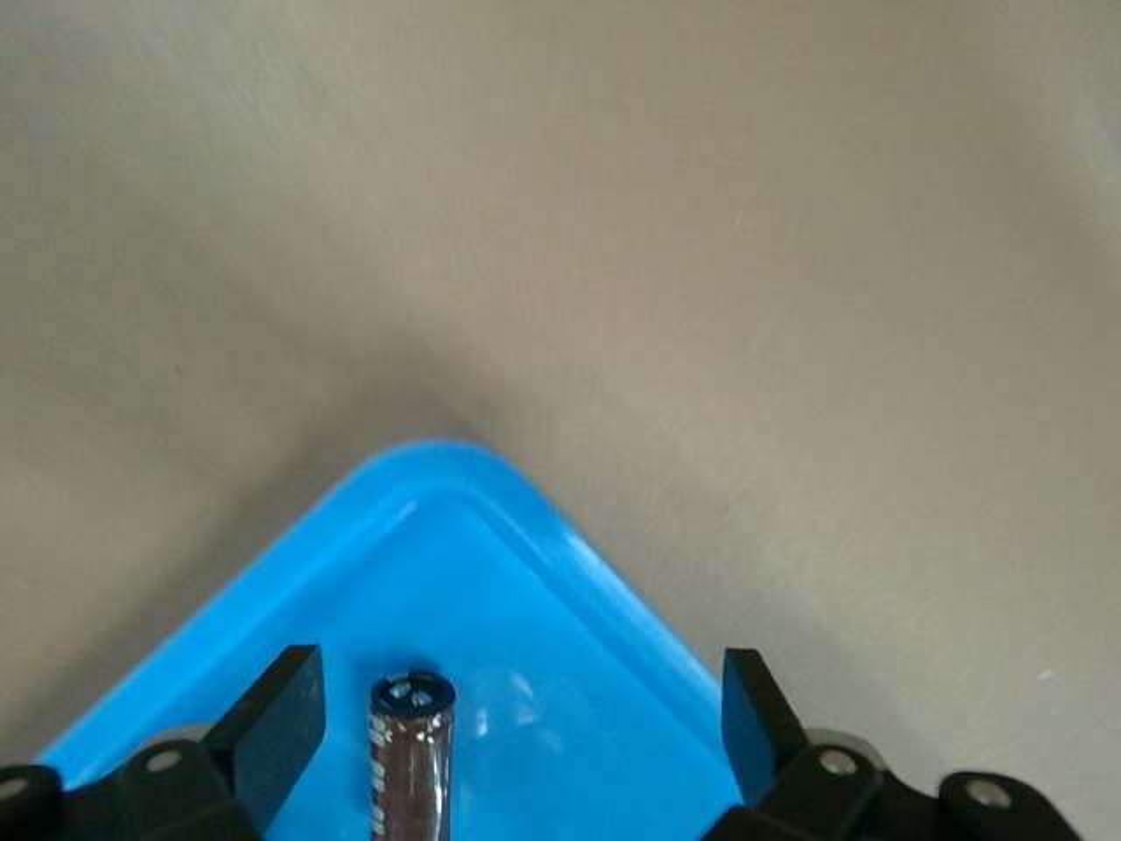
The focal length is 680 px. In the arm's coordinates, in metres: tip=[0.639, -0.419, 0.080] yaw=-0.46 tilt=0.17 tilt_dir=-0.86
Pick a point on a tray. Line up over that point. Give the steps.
Tray: at (433, 561)
Where the gripper would land: (503, 569)
Gap right in the picture: about -0.024 m
Gap up in the picture: about 0.004 m
Picture right, in the arm's axes = (cos(yaw), sin(yaw)) = (cos(-0.46), sin(-0.46)) = (0.896, -0.444)
Picture up, in the arm's axes = (-sin(yaw), cos(yaw)) = (0.444, 0.896)
Move = gap right * picture right + gap up * picture up = -0.024 * (0.896, -0.444) + 0.004 * (0.444, 0.896) = (-0.020, 0.014) m
Goal = tip + move = (0.639, -0.419) + (-0.020, 0.014) = (0.619, -0.405) m
Length of the move = sqrt((-0.020)^2 + 0.014^2) = 0.024 m
Lined up to begin with (within 0.02 m)? 0.024 >= 0.02, so no
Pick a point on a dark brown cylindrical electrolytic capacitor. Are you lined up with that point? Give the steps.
Dark brown cylindrical electrolytic capacitor: at (410, 705)
Where the gripper would land: (503, 569)
Gap right in the picture: about -0.033 m
Gap up in the picture: about -0.040 m
Picture right, in the arm's axes = (cos(yaw), sin(yaw)) = (cos(-0.46), sin(-0.46)) = (0.896, -0.444)
Picture up, in the arm's axes = (-sin(yaw), cos(yaw)) = (0.444, 0.896)
Move = gap right * picture right + gap up * picture up = -0.033 * (0.896, -0.444) + (-0.040) * (0.444, 0.896) = (-0.047, -0.021) m
Goal = tip + move = (0.639, -0.419) + (-0.047, -0.021) = (0.592, -0.440) m
Length of the move = sqrt((-0.047)^2 + (-0.021)^2) = 0.051 m
Lined up (within 0.02 m)? 0.051 >= 0.02, so no
